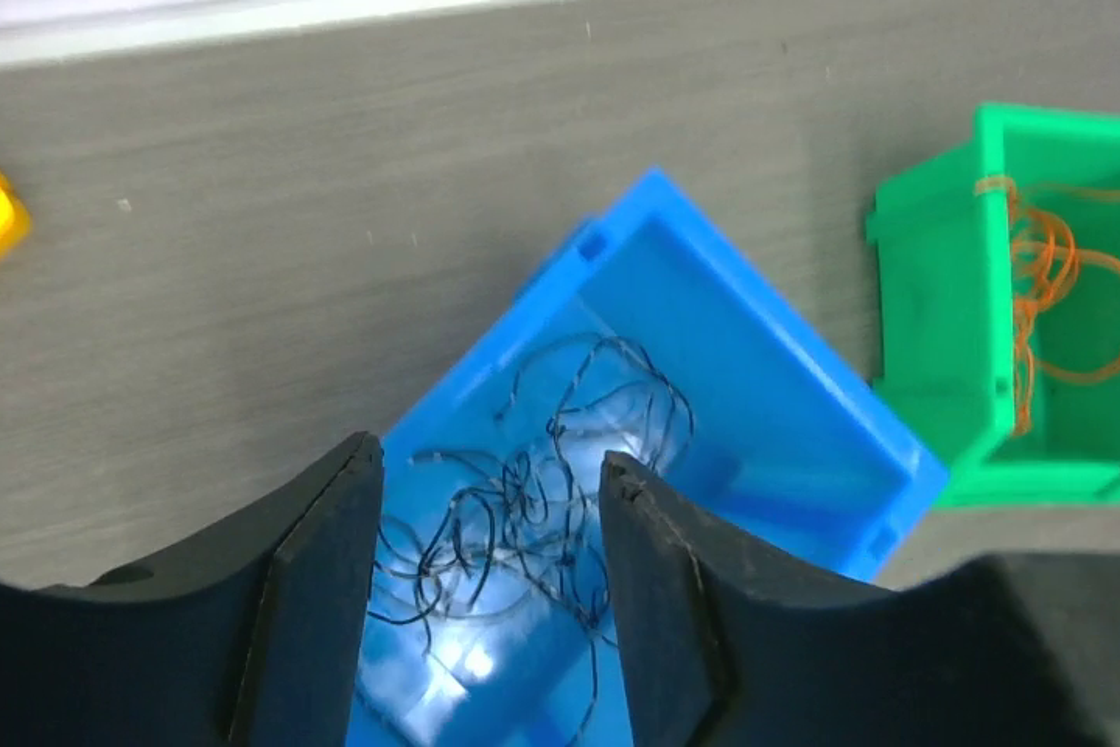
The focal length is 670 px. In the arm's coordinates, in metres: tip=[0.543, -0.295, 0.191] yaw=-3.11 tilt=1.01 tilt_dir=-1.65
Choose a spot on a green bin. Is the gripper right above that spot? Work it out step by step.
Green bin: at (1081, 462)
Spot straight below the gripper: (433, 461)
Error right in the image ≈ 0.309 m
Error up in the image ≈ -0.003 m
Image right, in the arm's axes = (cos(yaw), sin(yaw)) = (cos(-3.11), sin(-3.11)) = (-1.000, -0.032)
Image up, in the arm's axes = (-sin(yaw), cos(yaw)) = (0.032, -1.000)
Move = error right × image right + error up × image up = 0.309 × (-1.000, -0.032) + (-0.003) × (0.032, -1.000) = (-0.309, -0.007) m
New position = tip + move = (0.543, -0.295) + (-0.309, -0.007) = (0.234, -0.302) m
Distance to move = √((-0.309)² + (-0.007)²) = 0.309 m
Lined up (within 0.02 m)? 0.309 ≥ 0.02, so no
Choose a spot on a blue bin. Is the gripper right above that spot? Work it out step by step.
Blue bin: at (766, 431)
Spot straight below the gripper: (433, 461)
Error right in the image ≈ 0.135 m
Error up in the image ≈ 0.011 m
Image right, in the arm's axes = (cos(yaw), sin(yaw)) = (cos(-3.11), sin(-3.11)) = (-1.000, -0.032)
Image up, in the arm's axes = (-sin(yaw), cos(yaw)) = (0.032, -1.000)
Move = error right × image right + error up × image up = 0.135 × (-1.000, -0.032) + 0.011 × (0.032, -1.000) = (-0.135, -0.015) m
New position = tip + move = (0.543, -0.295) + (-0.135, -0.015) = (0.408, -0.310) m
Distance to move = √((-0.135)² + (-0.015)²) = 0.136 m
Lined up (within 0.02 m)? 0.136 ≥ 0.02, so no
